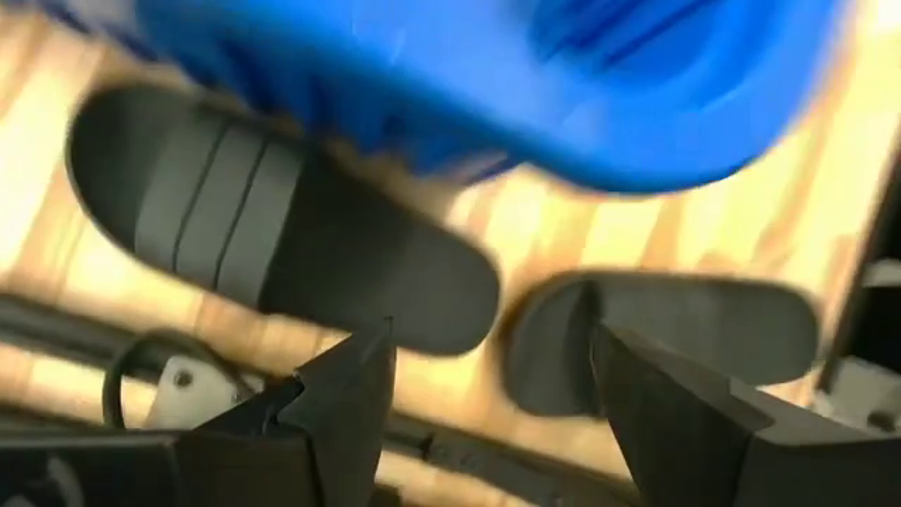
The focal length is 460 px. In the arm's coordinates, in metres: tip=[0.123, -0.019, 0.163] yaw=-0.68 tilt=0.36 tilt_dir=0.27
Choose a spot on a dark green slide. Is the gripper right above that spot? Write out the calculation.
Dark green slide: pixel (217, 197)
Where the gripper would land: (413, 276)
Error right in the picture ≈ -0.098 m
Error up in the picture ≈ 0.043 m
Picture right, in the arm's axes = (cos(yaw), sin(yaw)) = (cos(-0.68), sin(-0.68)) = (0.778, -0.629)
Picture up, in the arm's axes = (-sin(yaw), cos(yaw)) = (0.629, 0.778)
Move = error right * picture right + error up * picture up = -0.098 * (0.778, -0.629) + 0.043 * (0.629, 0.778) = (-0.049, 0.095) m
Goal = tip + move = (0.123, -0.019) + (-0.049, 0.095) = (0.074, 0.076) m
Length of the move = sqrt((-0.049)^2 + 0.095^2) = 0.107 m
Lined up (within 0.02 m)? 0.107 >= 0.02, so no
